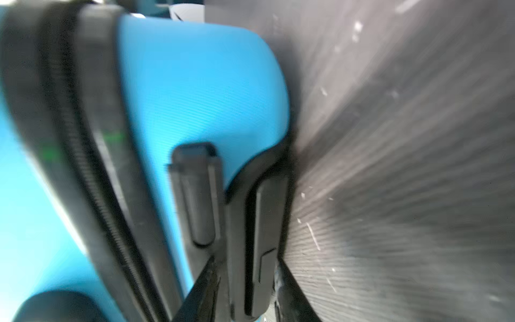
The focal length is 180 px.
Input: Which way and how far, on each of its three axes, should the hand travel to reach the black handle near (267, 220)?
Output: right: 1.4 cm; up: 0.6 cm; forward: 2.4 cm
